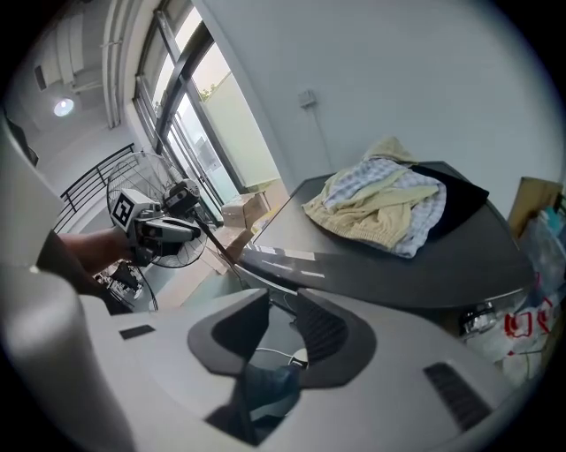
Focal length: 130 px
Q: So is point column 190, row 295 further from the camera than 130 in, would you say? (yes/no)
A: No
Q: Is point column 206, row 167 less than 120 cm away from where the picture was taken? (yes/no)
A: No
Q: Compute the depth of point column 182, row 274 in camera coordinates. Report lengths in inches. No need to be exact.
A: About 79 in
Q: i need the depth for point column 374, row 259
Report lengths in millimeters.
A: About 175 mm
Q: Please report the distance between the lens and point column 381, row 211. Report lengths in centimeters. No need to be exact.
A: About 21 cm
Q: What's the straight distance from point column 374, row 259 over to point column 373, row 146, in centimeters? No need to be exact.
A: About 34 cm
